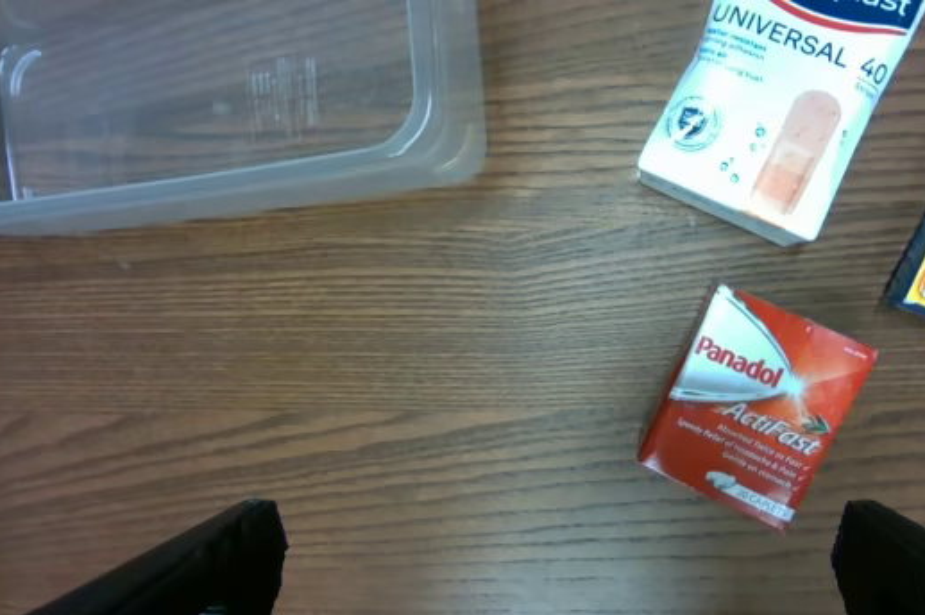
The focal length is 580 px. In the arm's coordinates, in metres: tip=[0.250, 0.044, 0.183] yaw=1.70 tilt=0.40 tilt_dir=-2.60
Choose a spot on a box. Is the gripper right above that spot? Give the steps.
Box: at (768, 376)
Where the gripper would land: (618, 364)
Gap right in the image ≈ 0.065 m
Gap up in the image ≈ 0.001 m
Image right, in the arm's axes = (cos(yaw), sin(yaw)) = (cos(1.70), sin(1.70)) = (-0.129, 0.992)
Image up, in the arm's axes = (-sin(yaw), cos(yaw)) = (-0.992, -0.129)
Move = gap right × image right + gap up × image up = 0.065 × (-0.129, 0.992) + 0.001 × (-0.992, -0.129) = (-0.009, 0.064) m
Goal = tip + move = (0.250, 0.044) + (-0.009, 0.064) = (0.241, 0.108) m
Length of the move = √((-0.009)² + 0.064²) = 0.065 m
Lined up (within 0.02 m)? 0.065 ≥ 0.02, so no
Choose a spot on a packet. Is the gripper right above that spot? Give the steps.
Packet: at (754, 142)
Where the gripper would land: (618, 364)
Gap right in the image ≈ 0.055 m
Gap up in the image ≈ 0.096 m
Image right, in the arm's axes = (cos(yaw), sin(yaw)) = (cos(1.70), sin(1.70)) = (-0.129, 0.992)
Image up, in the arm's axes = (-sin(yaw), cos(yaw)) = (-0.992, -0.129)
Move = gap right × image right + gap up × image up = 0.055 × (-0.129, 0.992) + 0.096 × (-0.992, -0.129) = (-0.102, 0.042) m
Goal = tip + move = (0.250, 0.044) + (-0.102, 0.042) = (0.148, 0.086) m
Length of the move = √((-0.102)² + 0.042²) = 0.110 m
Lined up (within 0.02 m)? 0.110 ≥ 0.02, so no
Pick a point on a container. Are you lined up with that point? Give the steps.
Container: at (185, 108)
Where the gripper would land: (618, 364)
Gap right in the image ≈ -0.244 m
Gap up in the image ≈ 0.138 m
Image right, in the arm's axes = (cos(yaw), sin(yaw)) = (cos(1.70), sin(1.70)) = (-0.129, 0.992)
Image up, in the arm's axes = (-sin(yaw), cos(yaw)) = (-0.992, -0.129)
Move = gap right × image right + gap up × image up = -0.244 × (-0.129, 0.992) + 0.138 × (-0.992, -0.129) = (-0.105, -0.260) m
Goal = tip + move = (0.250, 0.044) + (-0.105, -0.260) = (0.145, -0.216) m
Length of the move = √((-0.105)² + (-0.260)²) = 0.280 m
Lined up (within 0.02 m)? 0.280 ≥ 0.02, so no
